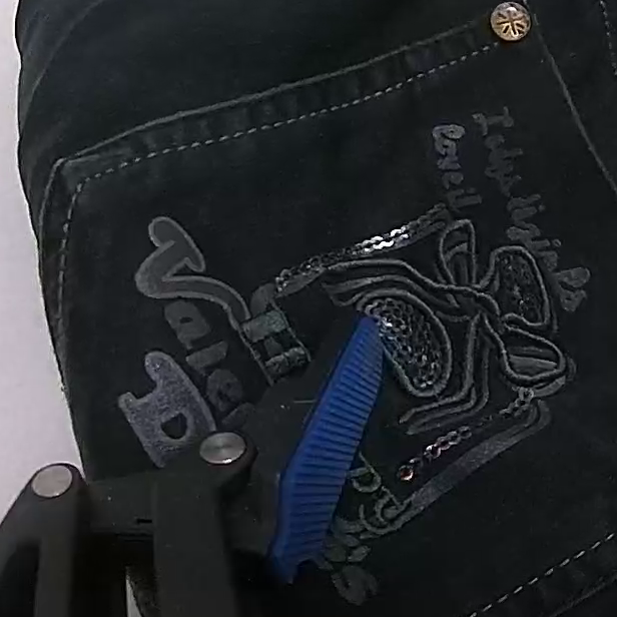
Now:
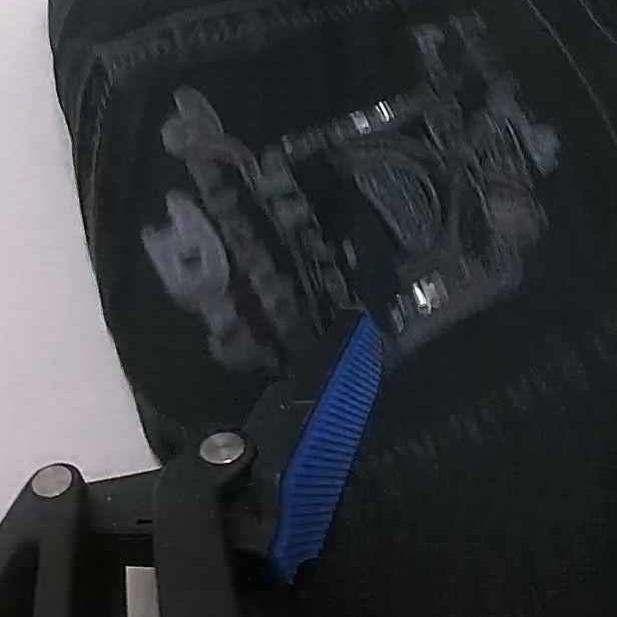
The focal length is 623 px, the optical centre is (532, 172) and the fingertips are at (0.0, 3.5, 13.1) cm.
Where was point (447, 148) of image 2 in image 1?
[460, 283]
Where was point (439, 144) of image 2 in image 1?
[451, 277]
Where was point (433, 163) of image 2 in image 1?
[444, 302]
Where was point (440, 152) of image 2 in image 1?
[452, 288]
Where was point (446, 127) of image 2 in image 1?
[458, 251]
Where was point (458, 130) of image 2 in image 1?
[472, 259]
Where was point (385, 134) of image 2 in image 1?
[390, 261]
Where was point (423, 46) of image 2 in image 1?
[440, 149]
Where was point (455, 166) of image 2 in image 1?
[469, 308]
